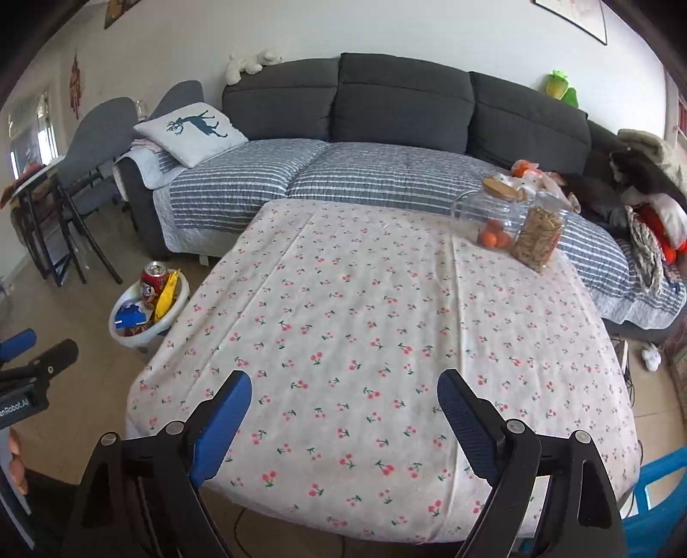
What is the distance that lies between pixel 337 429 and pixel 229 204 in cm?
69.0

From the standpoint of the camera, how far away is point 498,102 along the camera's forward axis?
2.433 ft

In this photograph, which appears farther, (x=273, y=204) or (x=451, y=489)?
(x=273, y=204)

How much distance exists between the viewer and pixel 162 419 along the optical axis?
0.232m

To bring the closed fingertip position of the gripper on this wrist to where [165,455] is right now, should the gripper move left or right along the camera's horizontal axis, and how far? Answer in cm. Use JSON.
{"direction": "left", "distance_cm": 5.3}

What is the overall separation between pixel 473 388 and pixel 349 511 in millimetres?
192

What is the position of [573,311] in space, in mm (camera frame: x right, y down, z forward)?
(434, 19, 365)

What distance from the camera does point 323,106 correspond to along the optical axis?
0.899 m

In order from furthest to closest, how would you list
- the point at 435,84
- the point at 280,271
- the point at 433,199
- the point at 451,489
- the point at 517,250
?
the point at 435,84
the point at 433,199
the point at 517,250
the point at 280,271
the point at 451,489

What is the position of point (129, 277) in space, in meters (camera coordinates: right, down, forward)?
(-1.005, -0.116, 0.924)

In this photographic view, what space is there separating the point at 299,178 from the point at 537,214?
589 mm

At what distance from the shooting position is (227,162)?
0.734 m

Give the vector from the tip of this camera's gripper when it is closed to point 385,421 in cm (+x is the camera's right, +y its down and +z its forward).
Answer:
(4.1, 8.7, 12.4)

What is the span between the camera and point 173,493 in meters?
0.042

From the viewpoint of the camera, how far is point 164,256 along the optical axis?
98.0 cm

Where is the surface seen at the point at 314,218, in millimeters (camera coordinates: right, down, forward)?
(-68, -181, 550)

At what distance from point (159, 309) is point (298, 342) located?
26.1 centimetres

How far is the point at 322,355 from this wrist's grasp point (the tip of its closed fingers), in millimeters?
189

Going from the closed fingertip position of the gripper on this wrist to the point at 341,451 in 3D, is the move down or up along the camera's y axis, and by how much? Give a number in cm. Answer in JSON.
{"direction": "down", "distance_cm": 10.8}

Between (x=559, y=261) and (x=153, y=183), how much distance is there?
1.284 meters

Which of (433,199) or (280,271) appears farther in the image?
(433,199)

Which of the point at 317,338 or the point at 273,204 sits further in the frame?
the point at 273,204

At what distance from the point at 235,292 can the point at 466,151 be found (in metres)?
1.055

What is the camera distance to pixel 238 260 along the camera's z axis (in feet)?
1.492

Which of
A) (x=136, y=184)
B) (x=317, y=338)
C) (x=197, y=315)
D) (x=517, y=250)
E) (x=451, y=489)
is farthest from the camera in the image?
(x=136, y=184)

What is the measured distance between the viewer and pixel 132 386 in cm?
26.3

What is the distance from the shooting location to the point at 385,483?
0.663 feet
